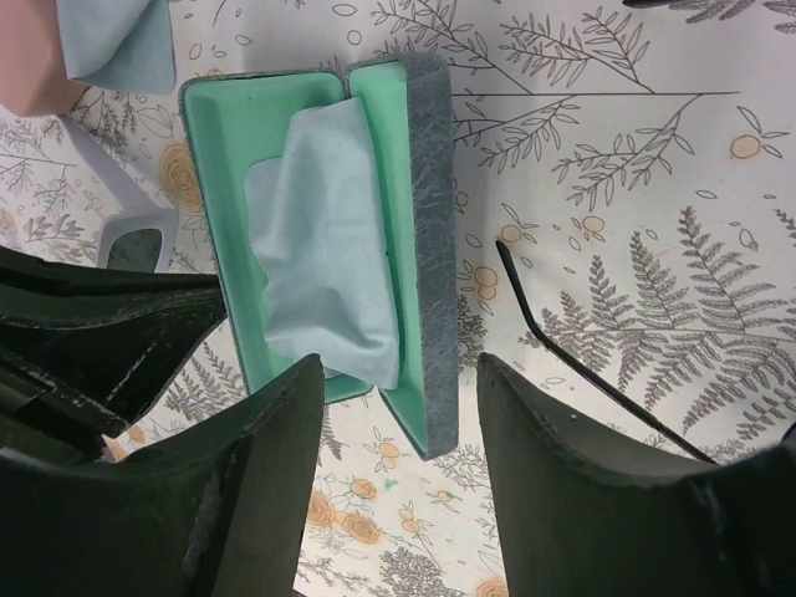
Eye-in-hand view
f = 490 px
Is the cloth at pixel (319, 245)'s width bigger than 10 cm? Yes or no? no
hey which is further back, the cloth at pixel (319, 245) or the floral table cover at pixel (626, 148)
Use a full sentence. For the cloth at pixel (319, 245) versus the floral table cover at pixel (626, 148), the deeper object is the cloth.
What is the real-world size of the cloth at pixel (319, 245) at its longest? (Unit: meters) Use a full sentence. End to end, the cloth at pixel (319, 245) spans about 0.124 m.
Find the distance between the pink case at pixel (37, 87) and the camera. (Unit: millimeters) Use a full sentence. From the viewpoint of this photo, the pink case at pixel (37, 87) is 253 mm away.
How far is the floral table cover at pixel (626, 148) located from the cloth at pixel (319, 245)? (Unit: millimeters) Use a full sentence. distance from the floral table cover at pixel (626, 148) to the cloth at pixel (319, 245) is roughly 134 mm
